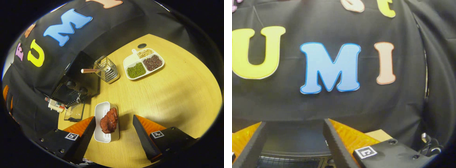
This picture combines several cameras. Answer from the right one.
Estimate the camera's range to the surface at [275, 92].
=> Around 0.592 meters.
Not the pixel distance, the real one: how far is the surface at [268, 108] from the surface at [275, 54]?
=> Around 0.349 meters.
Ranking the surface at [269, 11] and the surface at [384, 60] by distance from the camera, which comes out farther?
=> The surface at [384, 60].
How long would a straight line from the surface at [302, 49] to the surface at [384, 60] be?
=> Around 0.550 meters.
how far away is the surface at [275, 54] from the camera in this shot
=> Around 0.564 meters.
